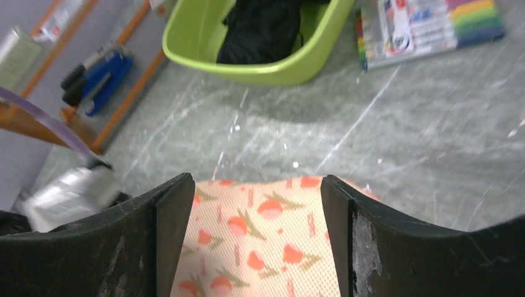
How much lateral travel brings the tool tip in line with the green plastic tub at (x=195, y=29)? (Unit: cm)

11.7 cm left

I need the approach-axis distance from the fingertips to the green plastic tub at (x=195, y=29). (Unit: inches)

14.3 in

